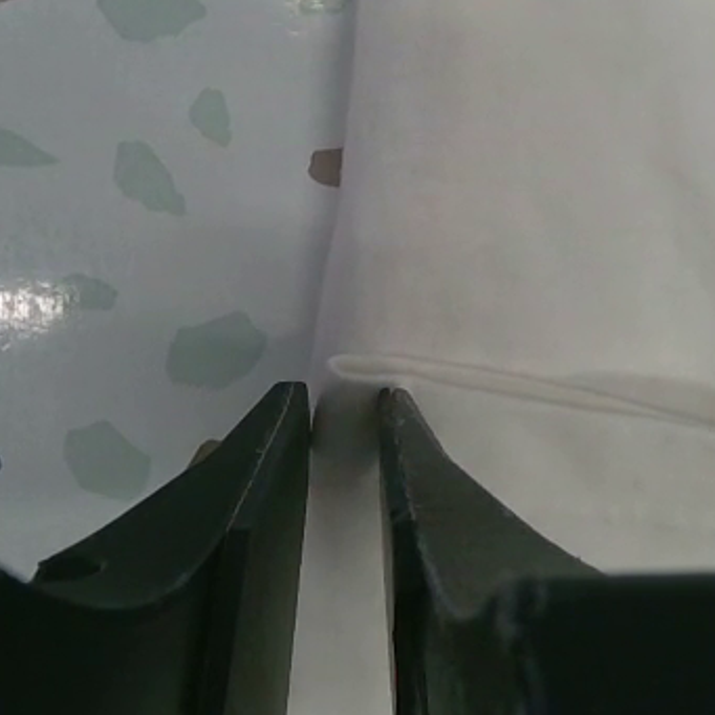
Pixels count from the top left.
the white cloth at pixel 688,250 depth value:
0.167 m
the white cloth at pixel 688,250 left-right relation to gripper:
right
